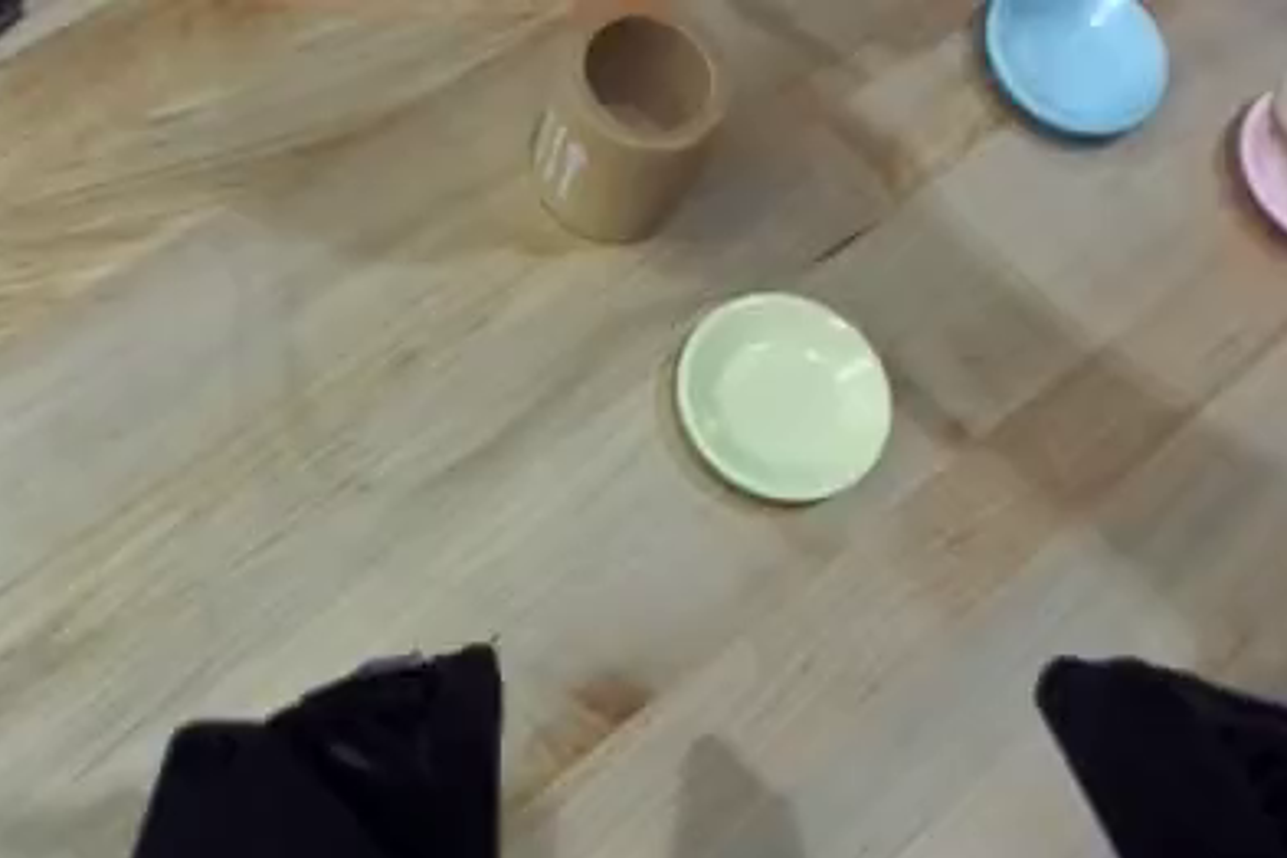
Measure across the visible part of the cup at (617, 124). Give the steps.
Real span ≈ 5.4 cm
Edge pixels: (555, 94), (698, 165)
Span in the image = sqrt((698 - 555)^2 + (165 - 94)^2) = 160 px
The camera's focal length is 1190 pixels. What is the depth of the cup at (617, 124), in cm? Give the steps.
Distance from the camera = focal length * real span / span in the image = 1190 * 5.4 / 160 = 40.2 cm
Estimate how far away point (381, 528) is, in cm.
40.0
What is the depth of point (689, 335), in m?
0.437
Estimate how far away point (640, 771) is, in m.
0.394
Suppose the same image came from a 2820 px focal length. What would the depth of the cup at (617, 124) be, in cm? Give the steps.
Distance from the camera = focal length * real span / span in the image = 2820 * 5.4 / 160 = 95.2 cm
